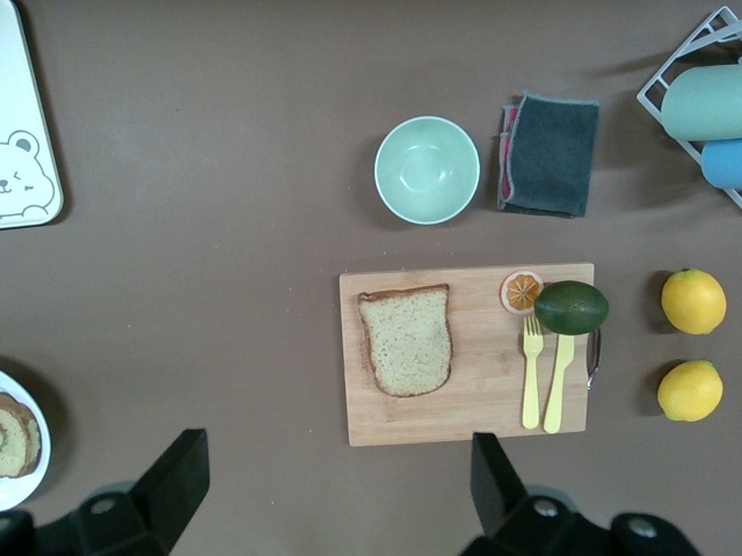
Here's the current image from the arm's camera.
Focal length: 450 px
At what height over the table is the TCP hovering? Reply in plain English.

The fingertips are 421 millimetres off the table.

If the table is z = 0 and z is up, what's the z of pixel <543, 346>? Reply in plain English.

Relative to the table, the height of pixel <543, 346> is 16 millimetres.

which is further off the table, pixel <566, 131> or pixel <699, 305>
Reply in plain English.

Of pixel <566, 131> and pixel <699, 305>, pixel <699, 305> is higher.

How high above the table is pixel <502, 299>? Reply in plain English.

Measured up from the table, pixel <502, 299> is at 17 millimetres.

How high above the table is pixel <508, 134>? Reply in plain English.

Measured up from the table, pixel <508, 134> is at 15 millimetres.

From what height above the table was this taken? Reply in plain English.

The lens's height over the table is 571 millimetres.

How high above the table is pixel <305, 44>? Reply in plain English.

Relative to the table, the height of pixel <305, 44> is 0 millimetres.

